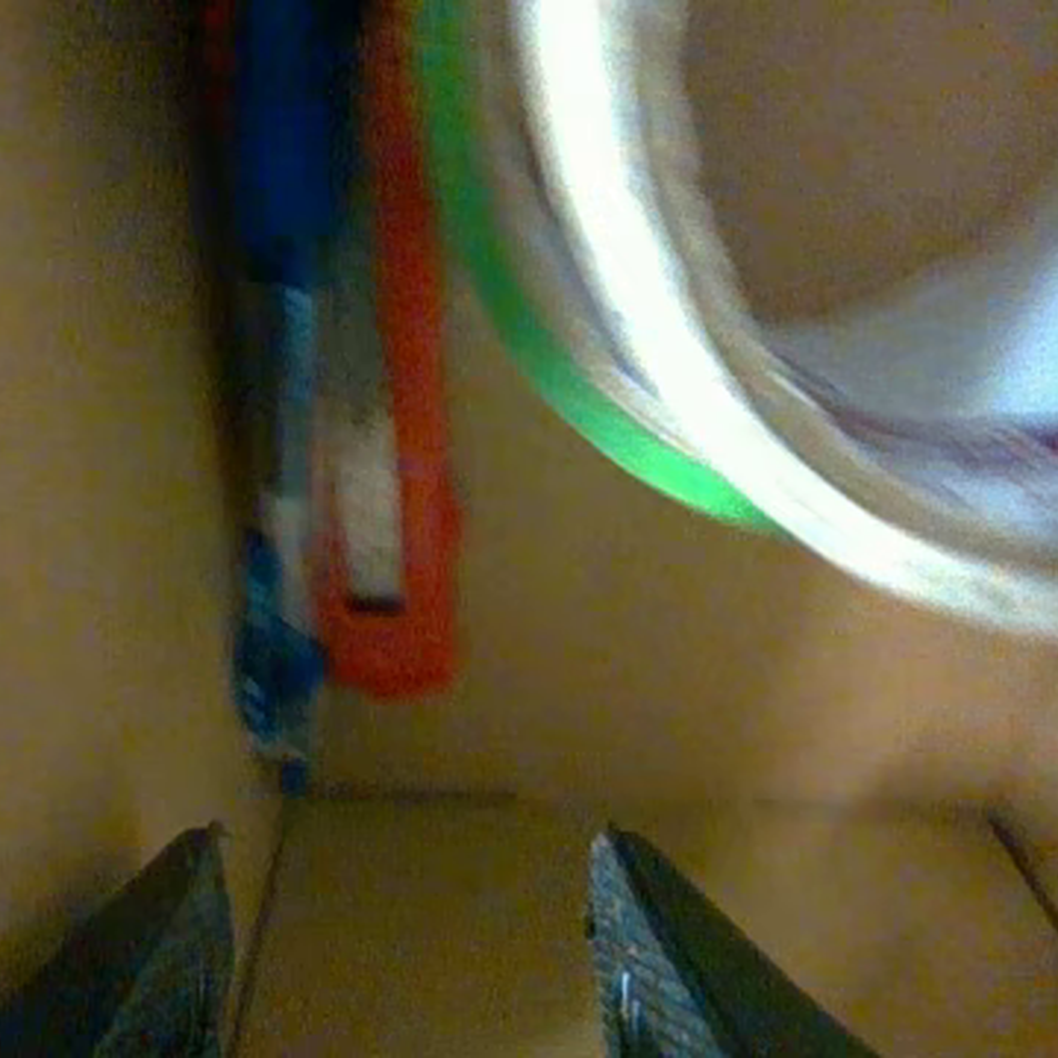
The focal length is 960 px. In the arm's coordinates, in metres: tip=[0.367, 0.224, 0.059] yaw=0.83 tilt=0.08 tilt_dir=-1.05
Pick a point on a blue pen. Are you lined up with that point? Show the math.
Blue pen: pixel (277, 130)
Going straight down, the gripper lands at: (425, 570)
Offset right in the picture ≈ -0.017 m
Offset up in the picture ≈ 0.063 m
Picture right, in the arm's axes = (cos(yaw), sin(yaw)) = (cos(0.83), sin(0.83)) = (0.675, 0.738)
Picture up, in the arm's axes = (-sin(yaw), cos(yaw)) = (-0.738, 0.675)
Move = offset right × picture right + offset up × picture up = -0.017 × (0.675, 0.738) + 0.063 × (-0.738, 0.675) = (-0.058, 0.030) m
Goal = tip + move = (0.367, 0.224) + (-0.058, 0.030) = (0.309, 0.254) m
Distance to move = √((-0.058)² + 0.030²) = 0.065 m
Lined up (within 0.02 m)? 0.065 ≥ 0.02, so no
